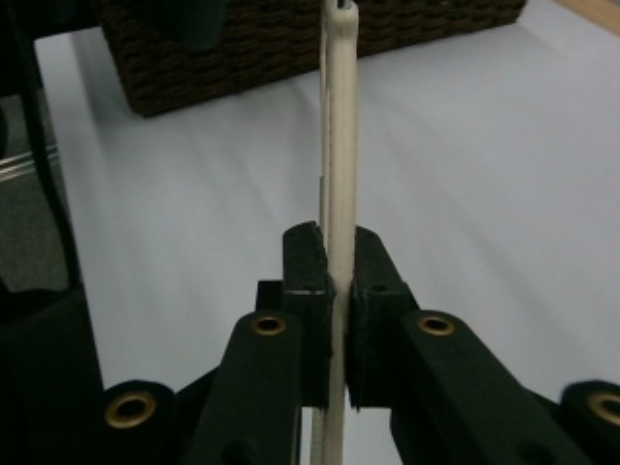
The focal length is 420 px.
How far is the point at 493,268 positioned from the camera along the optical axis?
0.812ft

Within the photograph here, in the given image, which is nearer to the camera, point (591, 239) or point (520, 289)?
point (520, 289)

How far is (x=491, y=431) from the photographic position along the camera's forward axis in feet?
0.17

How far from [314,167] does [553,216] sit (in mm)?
156

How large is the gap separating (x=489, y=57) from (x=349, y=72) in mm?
364

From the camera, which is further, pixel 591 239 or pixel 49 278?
pixel 49 278

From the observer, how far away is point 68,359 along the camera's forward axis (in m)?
0.32

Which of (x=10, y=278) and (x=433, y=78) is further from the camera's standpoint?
(x=10, y=278)

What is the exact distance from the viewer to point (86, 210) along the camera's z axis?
0.27m

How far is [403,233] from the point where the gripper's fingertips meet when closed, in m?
0.16

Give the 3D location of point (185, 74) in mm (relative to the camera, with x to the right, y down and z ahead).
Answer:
(-92, -116, 305)

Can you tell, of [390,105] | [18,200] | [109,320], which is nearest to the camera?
[109,320]

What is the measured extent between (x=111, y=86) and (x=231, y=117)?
11.5cm

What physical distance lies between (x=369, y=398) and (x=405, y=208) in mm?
203

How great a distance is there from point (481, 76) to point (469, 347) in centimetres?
35.1

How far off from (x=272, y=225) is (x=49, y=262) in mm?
987

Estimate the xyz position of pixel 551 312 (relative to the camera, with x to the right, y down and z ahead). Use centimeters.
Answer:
(13.0, 4.3, 23.1)

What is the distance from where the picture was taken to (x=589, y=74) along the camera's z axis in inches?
14.39

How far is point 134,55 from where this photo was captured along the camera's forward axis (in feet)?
0.93

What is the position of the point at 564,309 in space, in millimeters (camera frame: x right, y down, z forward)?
(138, 41, 232)

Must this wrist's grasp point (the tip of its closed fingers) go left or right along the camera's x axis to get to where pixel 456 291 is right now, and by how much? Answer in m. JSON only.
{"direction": "right", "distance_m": 0.077}

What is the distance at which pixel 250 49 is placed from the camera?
12.37 inches

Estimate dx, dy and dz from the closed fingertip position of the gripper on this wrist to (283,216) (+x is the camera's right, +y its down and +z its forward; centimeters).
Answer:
(-2.1, -1.9, 15.5)

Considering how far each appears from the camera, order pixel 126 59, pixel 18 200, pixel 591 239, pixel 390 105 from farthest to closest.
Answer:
pixel 18 200 → pixel 390 105 → pixel 126 59 → pixel 591 239

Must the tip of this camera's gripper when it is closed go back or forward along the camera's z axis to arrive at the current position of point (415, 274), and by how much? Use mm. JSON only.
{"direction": "forward", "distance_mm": 131}

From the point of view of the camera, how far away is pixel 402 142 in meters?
0.31

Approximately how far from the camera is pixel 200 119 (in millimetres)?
324
